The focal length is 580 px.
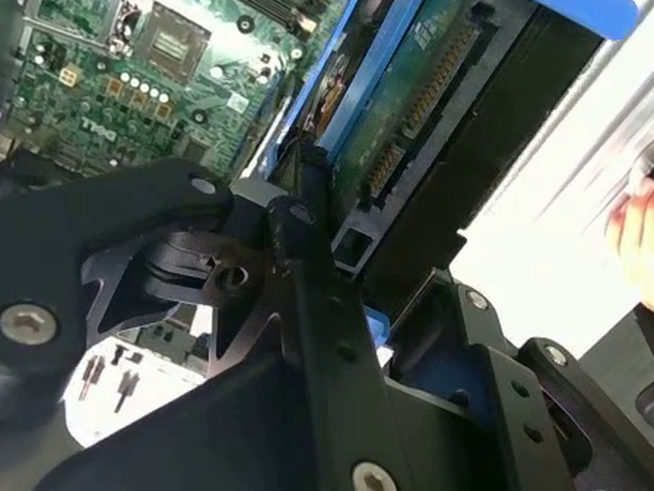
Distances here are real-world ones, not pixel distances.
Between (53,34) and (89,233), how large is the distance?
1.186 feet

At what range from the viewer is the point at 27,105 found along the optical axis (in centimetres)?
41.1

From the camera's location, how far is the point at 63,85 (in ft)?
1.319

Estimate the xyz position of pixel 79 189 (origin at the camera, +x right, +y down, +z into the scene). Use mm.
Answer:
(-39, -9, 90)

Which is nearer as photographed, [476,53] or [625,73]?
[476,53]

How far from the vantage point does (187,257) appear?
0.346 ft

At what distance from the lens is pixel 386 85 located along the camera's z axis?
0.132 m

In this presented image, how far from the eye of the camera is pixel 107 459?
0.198 ft

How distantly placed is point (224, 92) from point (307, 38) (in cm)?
7.2

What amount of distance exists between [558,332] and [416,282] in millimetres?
463

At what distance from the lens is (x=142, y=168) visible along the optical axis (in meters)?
0.103

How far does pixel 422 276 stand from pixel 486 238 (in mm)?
379

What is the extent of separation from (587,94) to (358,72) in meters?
0.334

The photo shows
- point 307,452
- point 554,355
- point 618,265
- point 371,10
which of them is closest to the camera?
point 307,452

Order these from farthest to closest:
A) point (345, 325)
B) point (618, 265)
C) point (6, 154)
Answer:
point (618, 265) → point (6, 154) → point (345, 325)

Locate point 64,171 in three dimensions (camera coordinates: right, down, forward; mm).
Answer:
(-176, -50, 384)

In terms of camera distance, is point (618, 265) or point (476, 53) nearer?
point (476, 53)

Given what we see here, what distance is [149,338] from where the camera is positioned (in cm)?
34.2

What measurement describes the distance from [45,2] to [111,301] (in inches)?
13.65

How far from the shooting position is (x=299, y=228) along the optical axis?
0.109m

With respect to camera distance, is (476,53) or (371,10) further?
(371,10)

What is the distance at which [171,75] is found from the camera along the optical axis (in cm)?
39.6

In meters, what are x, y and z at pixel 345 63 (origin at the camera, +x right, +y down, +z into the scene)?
(0.005, -0.053, 0.169)
